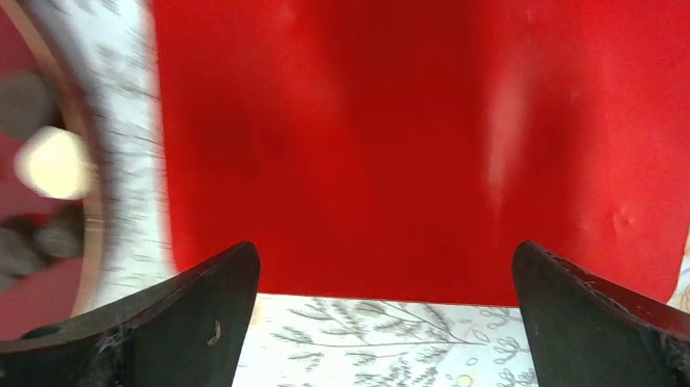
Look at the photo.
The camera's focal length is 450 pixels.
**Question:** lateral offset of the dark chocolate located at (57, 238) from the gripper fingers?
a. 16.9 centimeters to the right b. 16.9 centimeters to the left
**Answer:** b. 16.9 centimeters to the left

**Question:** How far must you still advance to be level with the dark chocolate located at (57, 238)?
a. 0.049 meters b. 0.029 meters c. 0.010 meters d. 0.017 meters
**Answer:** a. 0.049 meters

